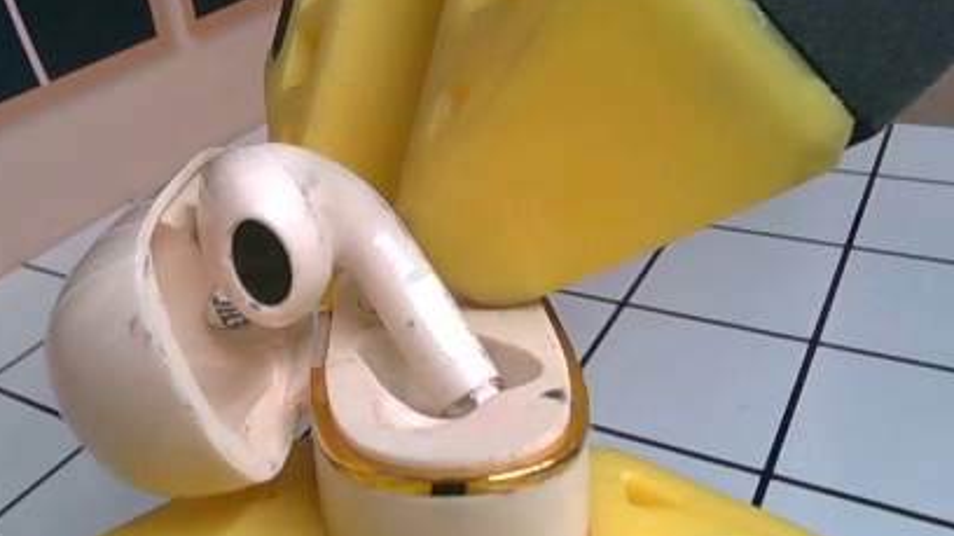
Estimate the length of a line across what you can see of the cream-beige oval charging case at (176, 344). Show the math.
Actual size: about 2.4 cm
Edge pixels: (111, 228), (254, 483)
Apparent size = sqrt((254 - 111)^2 + (483 - 228)^2) = 292 px
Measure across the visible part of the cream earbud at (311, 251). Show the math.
Actual size: about 2.6 cm
Edge pixels: (198, 193), (475, 335)
Apparent size = sqrt((475 - 198)^2 + (335 - 193)^2) = 311 px
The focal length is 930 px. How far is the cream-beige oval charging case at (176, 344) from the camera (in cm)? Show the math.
Distance = focal length * actual size / apparent size = 930 * 2.4 / 292 = 7.6 cm
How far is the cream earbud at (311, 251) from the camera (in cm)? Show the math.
Distance = focal length * actual size / apparent size = 930 * 2.6 / 311 = 7.8 cm
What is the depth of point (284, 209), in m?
0.08
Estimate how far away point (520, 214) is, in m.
0.09
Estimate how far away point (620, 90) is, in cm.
7.9
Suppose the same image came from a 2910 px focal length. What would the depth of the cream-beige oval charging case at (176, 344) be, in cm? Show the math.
Distance = focal length * actual size / apparent size = 2910 * 2.4 / 292 = 23.9 cm
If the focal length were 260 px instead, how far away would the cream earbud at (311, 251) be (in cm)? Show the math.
Distance = focal length * actual size / apparent size = 260 * 2.6 / 311 = 2.2 cm
